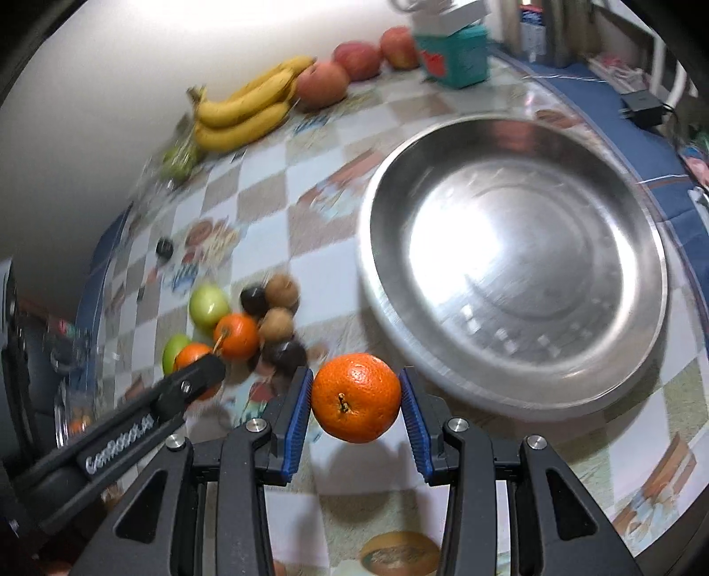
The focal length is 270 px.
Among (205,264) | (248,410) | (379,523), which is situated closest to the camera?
(379,523)

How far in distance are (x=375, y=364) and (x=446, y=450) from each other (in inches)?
1.90

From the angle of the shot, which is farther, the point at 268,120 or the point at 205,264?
the point at 268,120

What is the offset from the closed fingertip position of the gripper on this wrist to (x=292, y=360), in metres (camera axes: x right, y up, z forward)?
(-0.041, 0.000, 0.046)

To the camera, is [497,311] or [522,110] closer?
[497,311]

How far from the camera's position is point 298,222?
238 millimetres

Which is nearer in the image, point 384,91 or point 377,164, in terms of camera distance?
point 377,164

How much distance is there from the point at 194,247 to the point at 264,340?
19.2 cm

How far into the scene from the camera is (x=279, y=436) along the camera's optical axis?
7.1 cm

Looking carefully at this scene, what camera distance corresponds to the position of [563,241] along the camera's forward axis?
0.506 feet

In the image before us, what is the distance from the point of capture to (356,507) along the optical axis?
0.143m

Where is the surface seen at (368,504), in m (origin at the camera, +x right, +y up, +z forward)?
(0.010, -0.129, 0.141)

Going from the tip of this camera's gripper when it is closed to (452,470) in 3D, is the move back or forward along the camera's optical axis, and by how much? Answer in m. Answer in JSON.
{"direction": "back", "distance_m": 0.067}

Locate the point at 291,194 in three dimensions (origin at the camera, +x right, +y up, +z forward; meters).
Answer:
(-0.062, 0.112, 0.255)

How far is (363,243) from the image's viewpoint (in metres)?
0.169

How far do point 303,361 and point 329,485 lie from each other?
0.292 ft

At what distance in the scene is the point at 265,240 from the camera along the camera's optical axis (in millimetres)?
246

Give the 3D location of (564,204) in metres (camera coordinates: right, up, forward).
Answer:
(0.173, 0.082, 0.161)

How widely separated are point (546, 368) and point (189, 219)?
0.421 metres

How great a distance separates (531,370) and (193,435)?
27.8 centimetres

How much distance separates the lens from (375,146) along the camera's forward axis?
24.1 centimetres

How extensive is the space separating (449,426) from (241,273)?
22.7cm

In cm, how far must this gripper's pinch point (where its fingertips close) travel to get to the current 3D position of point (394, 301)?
5.2

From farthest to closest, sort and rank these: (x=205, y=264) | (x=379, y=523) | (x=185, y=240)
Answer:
1. (x=185, y=240)
2. (x=205, y=264)
3. (x=379, y=523)

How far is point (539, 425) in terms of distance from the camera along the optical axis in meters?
0.125

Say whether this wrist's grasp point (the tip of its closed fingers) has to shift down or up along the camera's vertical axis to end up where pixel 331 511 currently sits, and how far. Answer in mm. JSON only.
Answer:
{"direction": "down", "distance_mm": 105}

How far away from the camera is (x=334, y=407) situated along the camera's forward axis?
3.93 inches
